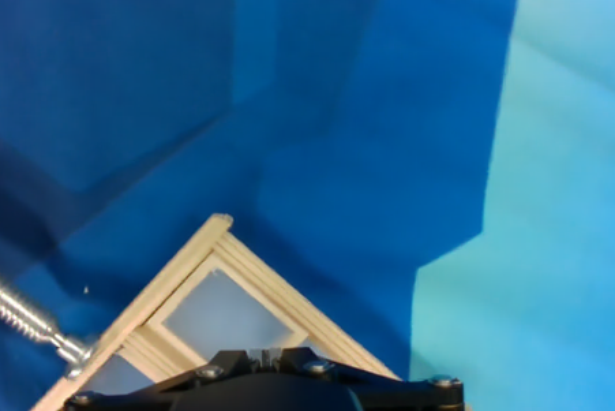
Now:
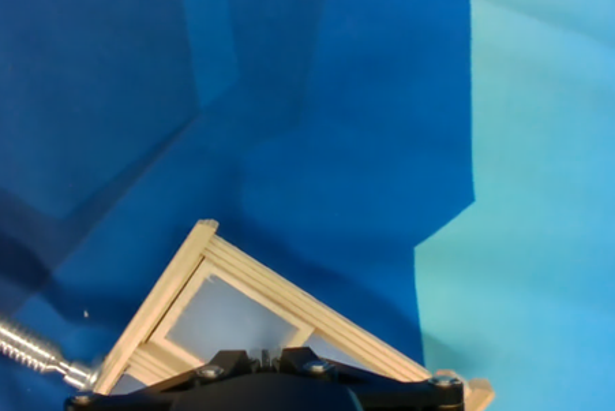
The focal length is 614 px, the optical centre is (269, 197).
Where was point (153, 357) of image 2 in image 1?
[147, 341]
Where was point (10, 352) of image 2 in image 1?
[7, 319]
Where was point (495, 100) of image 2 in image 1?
[516, 139]
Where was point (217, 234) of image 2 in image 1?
[229, 230]
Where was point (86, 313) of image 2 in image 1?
[86, 289]
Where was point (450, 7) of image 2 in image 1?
[487, 44]
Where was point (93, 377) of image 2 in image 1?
[87, 353]
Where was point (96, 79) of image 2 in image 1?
[134, 62]
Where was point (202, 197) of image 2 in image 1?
[219, 191]
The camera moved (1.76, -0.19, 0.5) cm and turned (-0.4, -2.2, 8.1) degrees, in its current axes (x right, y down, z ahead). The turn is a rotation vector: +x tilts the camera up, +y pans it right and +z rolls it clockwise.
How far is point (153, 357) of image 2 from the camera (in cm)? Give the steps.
Match in image 1: (147, 341)
Lens distortion: small
Without the rotation = (147, 341) rotated by (0.4, 2.2, -8.1) degrees = (192, 350)
Disparity in x = 192 - 153 = 39 px
Pixels from centre = 192 - 269 = -77 px
Depth = (focal length * move right - pixels from centre * move ahead) / disparity = (614 * 1.76 - (-77) * 0.5) / 39 = (1080.64 - (-38.5)) / 39 = 1119.14 / 39 = 28.7 cm
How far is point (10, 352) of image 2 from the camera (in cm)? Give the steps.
Match in image 1: (7, 319)
Lens distortion: small
Without the rotation = (7, 319) rotated by (0.4, 2.2, -8.1) degrees = (54, 346)
Disparity in x = 54 - 10 = 44 px
Pixels from centre = 54 - 269 = -215 px
Depth = (focal length * move right - pixels from centre * move ahead) / disparity = (614 * 1.76 - (-215) * 0.5) / 44 = (1080.64 - (-107.5)) / 44 = 1188.14 / 44 = 27.0 cm
